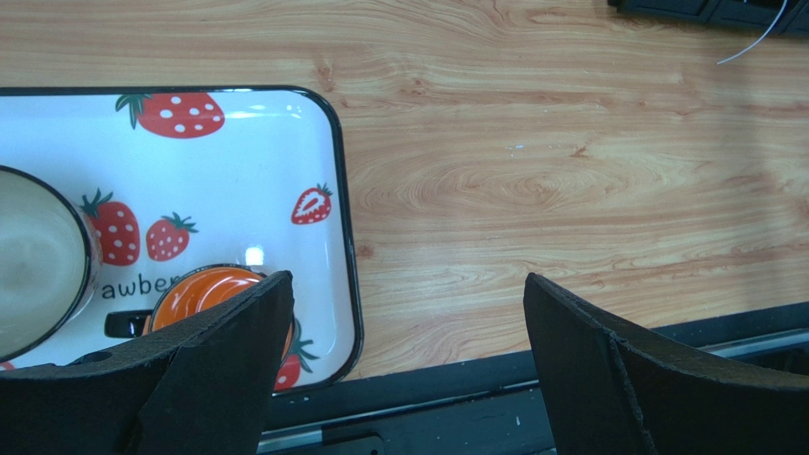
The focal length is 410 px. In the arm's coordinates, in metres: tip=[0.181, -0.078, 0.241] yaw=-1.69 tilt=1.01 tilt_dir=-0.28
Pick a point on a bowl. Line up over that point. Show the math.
Bowl: pixel (38, 256)
Spot straight below the gripper: (346, 279)
Gap right in the image ≈ -0.233 m
Gap up in the image ≈ 0.014 m
Image right, in the arm's axes = (cos(yaw), sin(yaw)) = (cos(-1.69), sin(-1.69)) = (-0.119, -0.993)
Image up, in the arm's axes = (-sin(yaw), cos(yaw)) = (0.993, -0.119)
Move = gap right × image right + gap up × image up = -0.233 × (-0.119, -0.993) + 0.014 × (0.993, -0.119) = (0.042, 0.230) m
Goal = tip + move = (0.181, -0.078) + (0.042, 0.230) = (0.223, 0.152) m
Length of the move = √(0.042² + 0.230²) = 0.234 m
Lined up before moving (within 0.02 m)? 0.234 ≥ 0.02, so no
